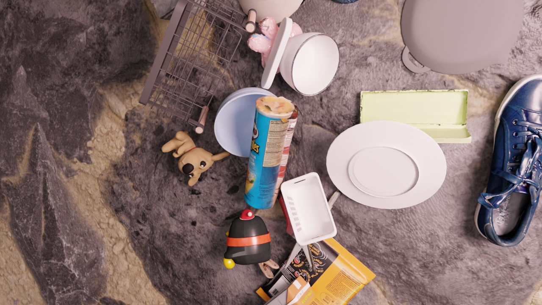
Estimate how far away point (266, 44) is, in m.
0.726
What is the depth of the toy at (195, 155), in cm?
84.9
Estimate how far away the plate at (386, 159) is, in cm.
70.1
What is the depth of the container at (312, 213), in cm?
77.0
